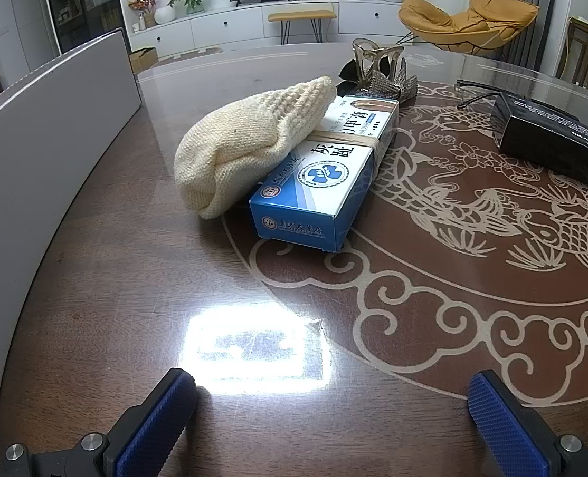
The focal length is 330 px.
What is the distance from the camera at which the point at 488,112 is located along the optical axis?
10.06 inches

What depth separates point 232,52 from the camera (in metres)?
0.44

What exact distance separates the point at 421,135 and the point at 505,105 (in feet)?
0.24

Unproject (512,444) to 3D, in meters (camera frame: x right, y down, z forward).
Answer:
(0.057, 0.054, 0.059)

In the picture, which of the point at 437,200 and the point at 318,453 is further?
the point at 437,200

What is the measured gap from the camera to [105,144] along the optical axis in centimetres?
25.7

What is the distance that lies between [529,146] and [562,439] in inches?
8.27

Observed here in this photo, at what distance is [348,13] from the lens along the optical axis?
2.11 meters

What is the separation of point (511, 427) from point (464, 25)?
6.709ft

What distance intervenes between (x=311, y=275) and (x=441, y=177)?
0.11 metres

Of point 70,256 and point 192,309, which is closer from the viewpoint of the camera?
point 192,309

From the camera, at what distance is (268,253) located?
0.496ft

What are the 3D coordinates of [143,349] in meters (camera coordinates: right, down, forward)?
(-0.066, 0.045, 0.123)

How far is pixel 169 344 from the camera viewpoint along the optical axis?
0.407 feet

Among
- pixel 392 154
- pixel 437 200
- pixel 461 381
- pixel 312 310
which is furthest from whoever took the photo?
pixel 392 154

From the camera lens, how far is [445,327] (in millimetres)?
116

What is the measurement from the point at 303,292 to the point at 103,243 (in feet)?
0.41

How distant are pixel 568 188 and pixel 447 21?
215.9 centimetres

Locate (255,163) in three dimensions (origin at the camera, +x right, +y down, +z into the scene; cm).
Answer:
(-1.7, -3.2, 13.7)

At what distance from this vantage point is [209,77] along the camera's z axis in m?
0.35

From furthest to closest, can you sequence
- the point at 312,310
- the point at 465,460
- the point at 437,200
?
the point at 437,200
the point at 312,310
the point at 465,460

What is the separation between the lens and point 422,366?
10.6 cm

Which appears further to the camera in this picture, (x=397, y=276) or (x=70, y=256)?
(x=70, y=256)
